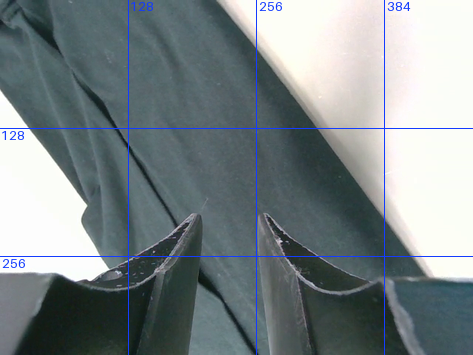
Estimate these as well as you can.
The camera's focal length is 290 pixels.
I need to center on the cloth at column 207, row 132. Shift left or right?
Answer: left
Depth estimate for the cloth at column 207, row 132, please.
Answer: 0.200 meters
